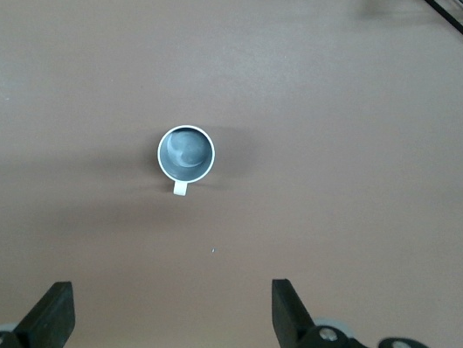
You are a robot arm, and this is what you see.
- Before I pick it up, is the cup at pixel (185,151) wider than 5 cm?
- yes
